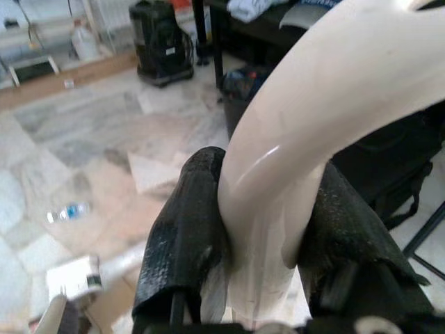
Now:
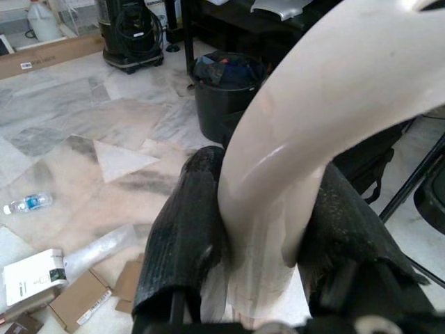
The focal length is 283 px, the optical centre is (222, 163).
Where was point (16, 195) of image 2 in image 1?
[58, 204]
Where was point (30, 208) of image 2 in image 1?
[70, 216]
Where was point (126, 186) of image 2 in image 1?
[157, 196]
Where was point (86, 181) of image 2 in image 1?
[121, 191]
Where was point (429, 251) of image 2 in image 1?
out of view
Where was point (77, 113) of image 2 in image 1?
[113, 126]
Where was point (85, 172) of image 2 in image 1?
[120, 183]
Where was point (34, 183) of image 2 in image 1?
[74, 193]
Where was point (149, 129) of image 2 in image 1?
[179, 141]
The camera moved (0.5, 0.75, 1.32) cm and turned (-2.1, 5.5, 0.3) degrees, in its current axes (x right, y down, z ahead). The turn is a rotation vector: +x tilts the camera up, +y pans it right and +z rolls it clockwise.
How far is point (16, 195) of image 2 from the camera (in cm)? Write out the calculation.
In image 1: (58, 204)
Lens distortion: small
With the camera's turn undone = (58, 204) rotated by (2.1, -5.5, -0.3) degrees = (21, 197)
Shift in x = 21 - 16 = 5 px, too small to triangulate
Estimated depth ~ 97.1 cm
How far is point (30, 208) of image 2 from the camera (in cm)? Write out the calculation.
In image 1: (70, 216)
Lens distortion: small
With the camera's turn undone = (70, 216) rotated by (2.1, -5.5, -0.3) degrees = (34, 209)
Shift in x = 34 - 30 = 4 px, too small to triangulate
Estimated depth ~ 91.5 cm
